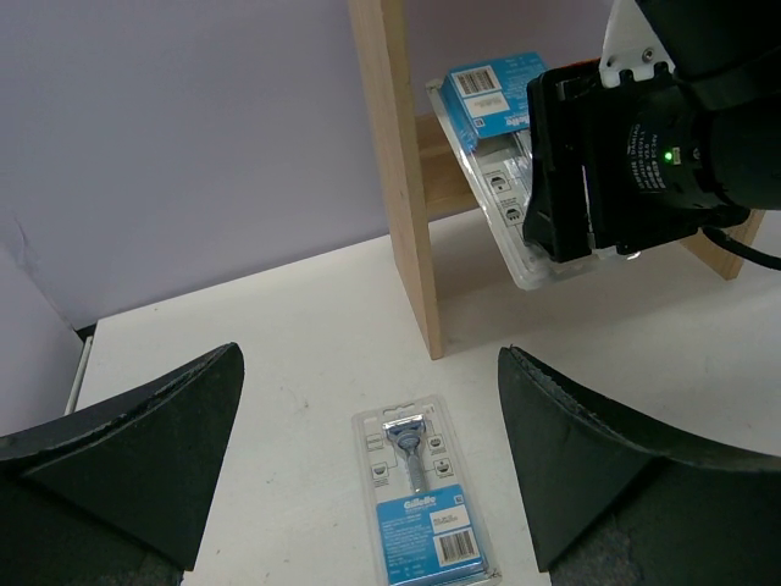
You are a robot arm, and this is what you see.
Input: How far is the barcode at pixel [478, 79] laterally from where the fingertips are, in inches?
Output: Best guess: 2.9 inches to the right.
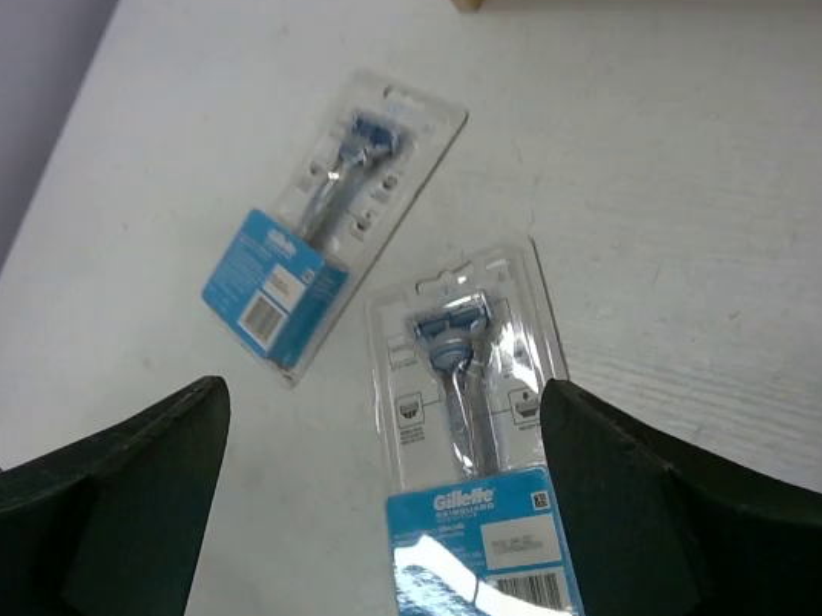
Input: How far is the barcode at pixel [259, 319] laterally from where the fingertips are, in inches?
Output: Best guess: 2.9 inches to the left.
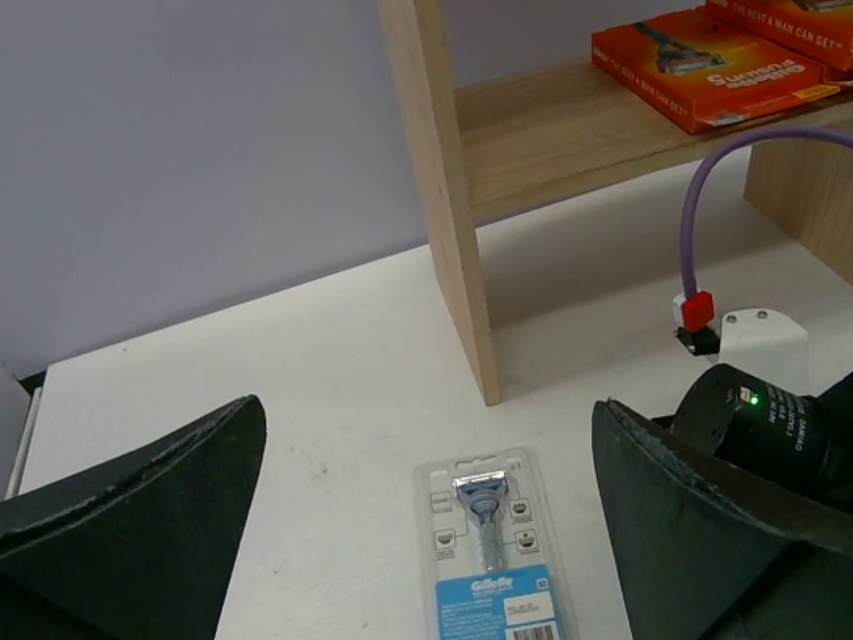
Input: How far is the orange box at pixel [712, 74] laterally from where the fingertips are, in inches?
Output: Best guess: 7.7 inches to the right.
